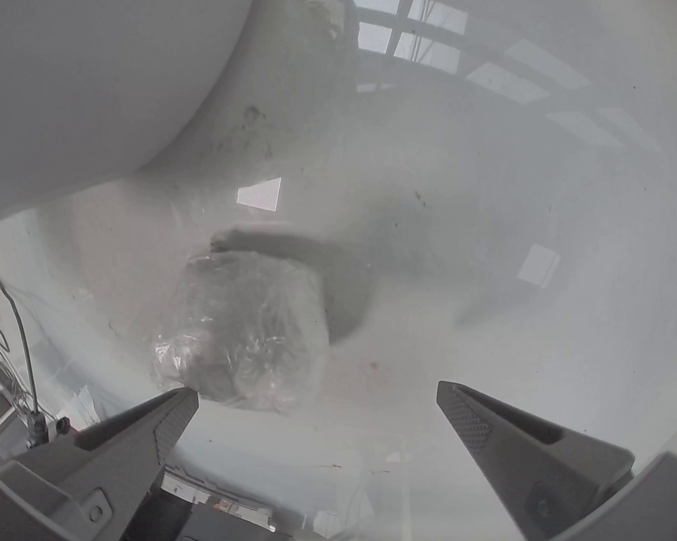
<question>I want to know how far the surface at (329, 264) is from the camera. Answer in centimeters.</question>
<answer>Close to 11.8 centimeters.</answer>
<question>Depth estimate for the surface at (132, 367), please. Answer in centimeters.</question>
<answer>Maybe 17.5 centimeters.</answer>
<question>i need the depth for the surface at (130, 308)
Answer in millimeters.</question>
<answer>144 millimeters, roughly.</answer>
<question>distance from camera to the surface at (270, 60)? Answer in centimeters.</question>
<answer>8.2 centimeters or so.</answer>
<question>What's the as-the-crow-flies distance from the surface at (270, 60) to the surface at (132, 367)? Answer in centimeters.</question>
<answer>Roughly 25.3 centimeters.</answer>
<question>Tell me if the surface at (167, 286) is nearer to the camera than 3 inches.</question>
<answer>nope</answer>
